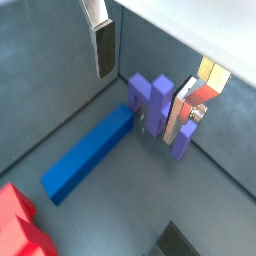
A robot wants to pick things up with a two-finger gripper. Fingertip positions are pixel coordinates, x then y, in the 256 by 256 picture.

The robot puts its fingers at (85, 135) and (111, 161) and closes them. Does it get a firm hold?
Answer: Yes

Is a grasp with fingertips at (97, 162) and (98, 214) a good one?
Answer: No

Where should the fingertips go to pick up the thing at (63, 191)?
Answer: [[68, 149], [97, 179]]

